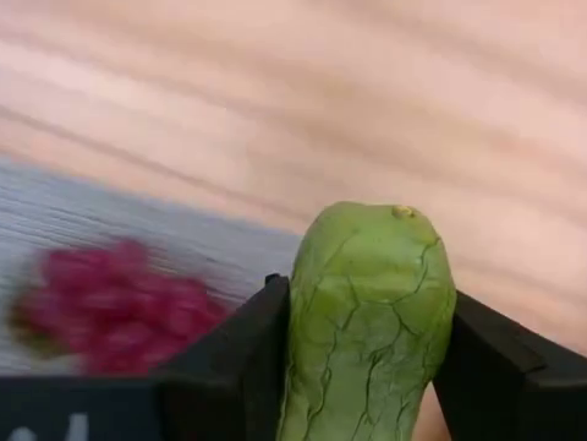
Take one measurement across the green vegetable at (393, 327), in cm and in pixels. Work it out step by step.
True size ≈ 3.3 cm
Edge pixels: (291, 319), (449, 332)
Apparent size = √((449 - 291)² + (332 - 319)²) = 159 px
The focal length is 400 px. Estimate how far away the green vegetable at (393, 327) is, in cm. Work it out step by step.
Distance = focal length · true size / apparent size = 400 · 3.3 / 159 = 8.3 cm
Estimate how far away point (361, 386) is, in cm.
8.4
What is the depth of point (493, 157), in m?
0.193
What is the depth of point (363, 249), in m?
0.079
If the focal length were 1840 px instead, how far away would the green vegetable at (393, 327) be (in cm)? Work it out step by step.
Distance = focal length · true size / apparent size = 1840 · 3.3 / 159 = 38.2 cm
